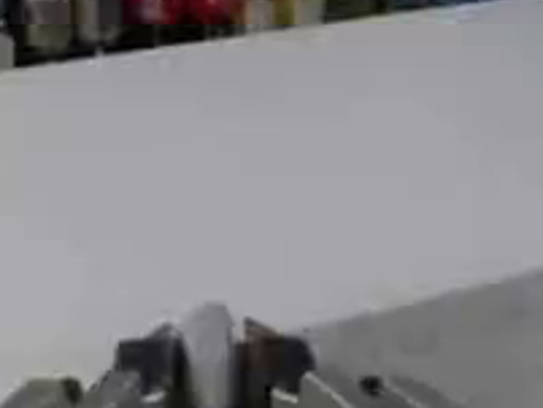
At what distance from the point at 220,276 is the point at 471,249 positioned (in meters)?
0.078

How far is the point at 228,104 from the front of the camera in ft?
1.169

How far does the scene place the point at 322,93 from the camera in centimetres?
36.8

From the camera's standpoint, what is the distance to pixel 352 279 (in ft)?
0.890

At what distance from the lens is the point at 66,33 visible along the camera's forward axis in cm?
114.0

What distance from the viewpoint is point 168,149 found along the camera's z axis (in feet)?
1.069

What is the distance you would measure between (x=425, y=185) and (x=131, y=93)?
4.98 inches

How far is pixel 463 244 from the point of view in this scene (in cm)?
28.8

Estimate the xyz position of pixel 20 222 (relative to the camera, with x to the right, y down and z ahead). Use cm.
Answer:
(-8.3, 0.6, 28.6)

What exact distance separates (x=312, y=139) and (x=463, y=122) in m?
0.060

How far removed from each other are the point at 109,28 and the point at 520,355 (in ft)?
3.256

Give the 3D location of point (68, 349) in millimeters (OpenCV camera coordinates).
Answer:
(-55, 39, 240)

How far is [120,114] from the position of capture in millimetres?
348

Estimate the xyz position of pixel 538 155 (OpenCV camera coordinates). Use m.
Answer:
(0.094, -0.018, 0.335)

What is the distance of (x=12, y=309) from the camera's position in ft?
0.824

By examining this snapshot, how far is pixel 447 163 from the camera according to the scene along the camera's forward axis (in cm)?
32.7

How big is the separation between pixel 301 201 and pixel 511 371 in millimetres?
91

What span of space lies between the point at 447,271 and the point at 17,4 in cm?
97.8
